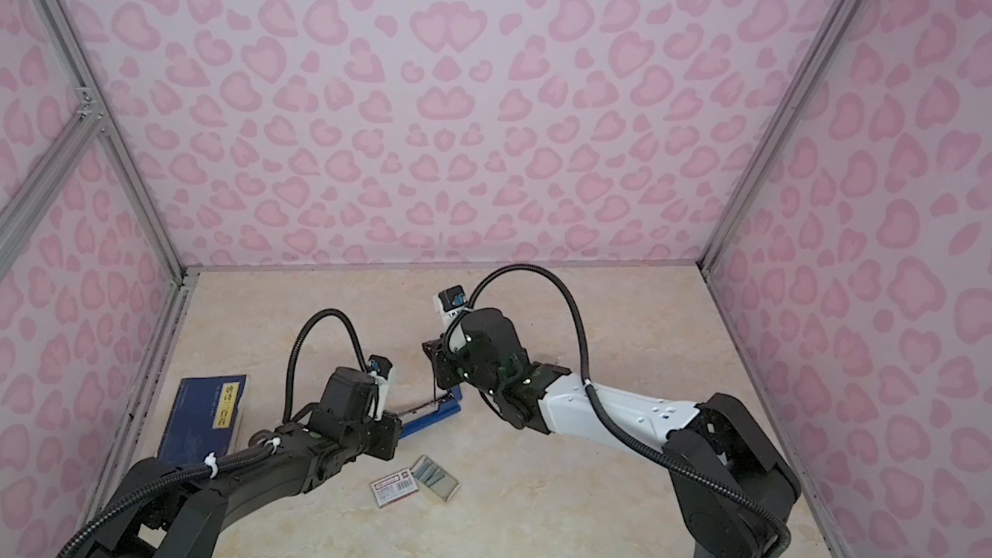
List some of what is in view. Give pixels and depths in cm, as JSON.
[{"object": "red white staple box", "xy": [388, 489], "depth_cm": 89.9}, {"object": "silver staple tray", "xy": [425, 469], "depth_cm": 92.7}]
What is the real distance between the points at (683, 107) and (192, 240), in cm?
100.0
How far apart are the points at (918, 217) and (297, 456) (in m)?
0.891
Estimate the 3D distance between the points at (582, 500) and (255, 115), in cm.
86.2
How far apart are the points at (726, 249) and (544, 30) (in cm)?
64.8
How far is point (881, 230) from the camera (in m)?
0.830
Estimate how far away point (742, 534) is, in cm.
47.9
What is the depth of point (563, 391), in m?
0.650
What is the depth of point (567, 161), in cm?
107.3
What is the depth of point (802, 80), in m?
0.924
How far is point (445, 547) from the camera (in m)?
0.852
